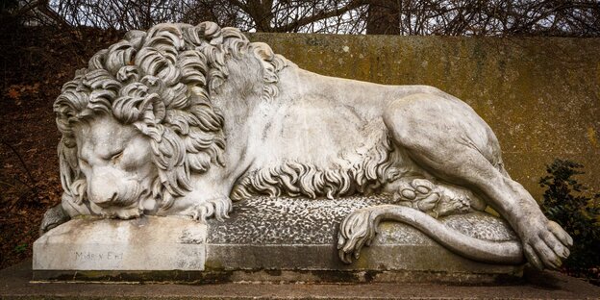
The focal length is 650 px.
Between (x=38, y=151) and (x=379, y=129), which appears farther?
(x=38, y=151)

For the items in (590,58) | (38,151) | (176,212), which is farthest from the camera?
(38,151)

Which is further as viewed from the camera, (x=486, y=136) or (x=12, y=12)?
(x=12, y=12)

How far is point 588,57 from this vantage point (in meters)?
5.79

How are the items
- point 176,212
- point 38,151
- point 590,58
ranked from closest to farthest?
point 176,212
point 590,58
point 38,151

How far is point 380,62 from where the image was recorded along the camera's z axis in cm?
567

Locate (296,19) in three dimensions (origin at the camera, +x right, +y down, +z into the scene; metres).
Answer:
(-0.04, -1.39, 6.91)

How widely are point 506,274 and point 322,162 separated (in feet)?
3.85

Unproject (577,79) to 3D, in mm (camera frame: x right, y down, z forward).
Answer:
(2470, -629, 5758)

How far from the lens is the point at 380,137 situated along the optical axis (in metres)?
3.77

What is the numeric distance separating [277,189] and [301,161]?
0.72 ft

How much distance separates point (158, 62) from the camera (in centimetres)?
350

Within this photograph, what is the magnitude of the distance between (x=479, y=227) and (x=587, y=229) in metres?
1.38

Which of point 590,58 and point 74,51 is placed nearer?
point 590,58

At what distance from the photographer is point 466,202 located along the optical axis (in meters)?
3.57

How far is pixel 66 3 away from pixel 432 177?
525 centimetres

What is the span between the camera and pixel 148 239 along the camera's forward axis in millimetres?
3213

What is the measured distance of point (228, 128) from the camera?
12.0 feet

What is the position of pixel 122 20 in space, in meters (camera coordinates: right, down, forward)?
(-2.00, -1.46, 7.29)

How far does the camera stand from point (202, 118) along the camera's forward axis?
139 inches

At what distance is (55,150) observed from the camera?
6.98 metres

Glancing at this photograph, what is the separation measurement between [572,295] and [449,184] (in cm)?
87

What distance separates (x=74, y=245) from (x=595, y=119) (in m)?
4.59
